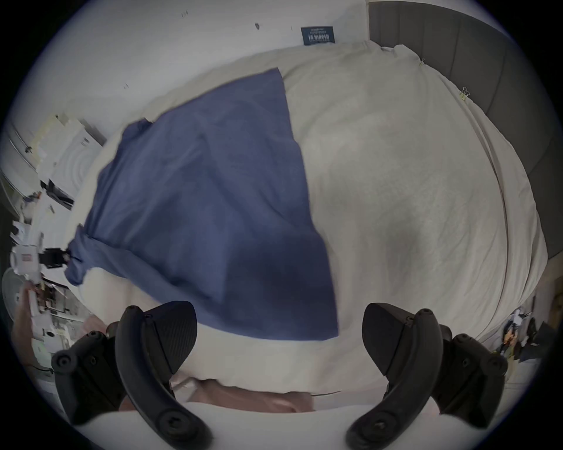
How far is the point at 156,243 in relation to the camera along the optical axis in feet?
0.56

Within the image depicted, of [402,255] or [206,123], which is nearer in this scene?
[402,255]

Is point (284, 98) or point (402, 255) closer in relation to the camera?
point (402, 255)

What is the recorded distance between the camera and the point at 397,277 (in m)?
0.11

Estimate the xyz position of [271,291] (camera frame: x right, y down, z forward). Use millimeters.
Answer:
(-8, 54, 128)

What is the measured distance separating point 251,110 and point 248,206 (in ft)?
0.59

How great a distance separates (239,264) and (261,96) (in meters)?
0.28

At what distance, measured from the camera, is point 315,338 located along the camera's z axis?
0.360 ft

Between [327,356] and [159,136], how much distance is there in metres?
0.50

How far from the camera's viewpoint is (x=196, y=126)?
0.828 feet

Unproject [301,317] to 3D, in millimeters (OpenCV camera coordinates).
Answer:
(15, 72, 117)

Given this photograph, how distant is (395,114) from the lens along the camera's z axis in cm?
16.4

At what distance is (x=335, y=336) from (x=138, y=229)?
10.75 inches

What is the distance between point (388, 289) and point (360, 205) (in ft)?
0.25

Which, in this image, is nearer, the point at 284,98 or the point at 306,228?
the point at 306,228

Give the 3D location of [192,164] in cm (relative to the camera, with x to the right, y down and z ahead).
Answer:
(-12.7, -8.7, 20.6)

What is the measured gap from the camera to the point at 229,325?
125 mm

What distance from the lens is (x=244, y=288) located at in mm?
134

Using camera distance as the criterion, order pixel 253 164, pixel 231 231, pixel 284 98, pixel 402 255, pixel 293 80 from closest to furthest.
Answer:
pixel 402 255
pixel 231 231
pixel 253 164
pixel 284 98
pixel 293 80

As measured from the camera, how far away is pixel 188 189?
0.19 m

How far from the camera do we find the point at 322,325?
111mm

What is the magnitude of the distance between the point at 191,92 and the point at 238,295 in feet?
2.10

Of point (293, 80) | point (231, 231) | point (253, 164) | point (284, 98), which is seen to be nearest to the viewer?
point (231, 231)
